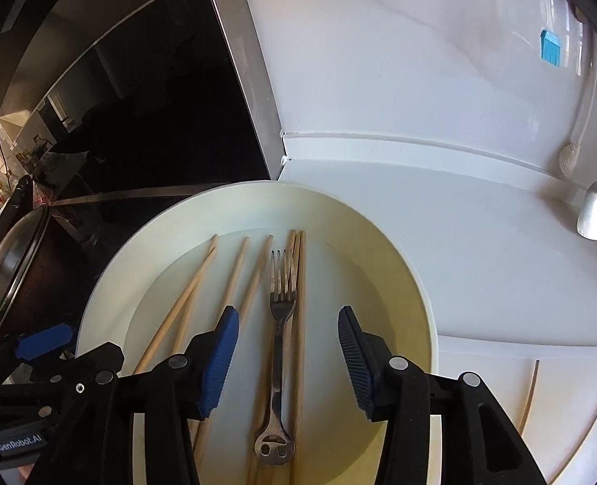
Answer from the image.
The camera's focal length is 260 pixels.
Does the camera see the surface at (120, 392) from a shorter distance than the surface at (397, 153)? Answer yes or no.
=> Yes.
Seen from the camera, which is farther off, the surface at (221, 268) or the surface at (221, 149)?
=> surface at (221, 149)
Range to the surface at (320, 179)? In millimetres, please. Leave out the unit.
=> 338
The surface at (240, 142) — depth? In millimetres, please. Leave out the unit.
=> 289
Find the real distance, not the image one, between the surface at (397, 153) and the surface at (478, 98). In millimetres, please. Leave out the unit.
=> 148
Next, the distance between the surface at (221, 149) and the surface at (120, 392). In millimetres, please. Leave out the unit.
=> 302
